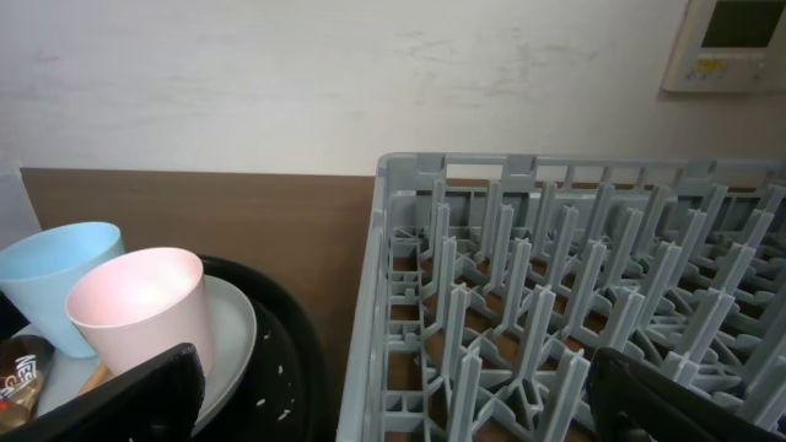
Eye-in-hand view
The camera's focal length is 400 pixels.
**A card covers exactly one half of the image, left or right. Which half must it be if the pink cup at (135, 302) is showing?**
Right.

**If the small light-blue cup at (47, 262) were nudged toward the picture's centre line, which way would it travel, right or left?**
Right.

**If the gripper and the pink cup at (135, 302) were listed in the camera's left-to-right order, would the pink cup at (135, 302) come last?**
No.

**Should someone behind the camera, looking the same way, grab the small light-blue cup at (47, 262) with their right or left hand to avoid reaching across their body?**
Left.

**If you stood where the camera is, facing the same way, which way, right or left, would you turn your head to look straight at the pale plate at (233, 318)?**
Left.

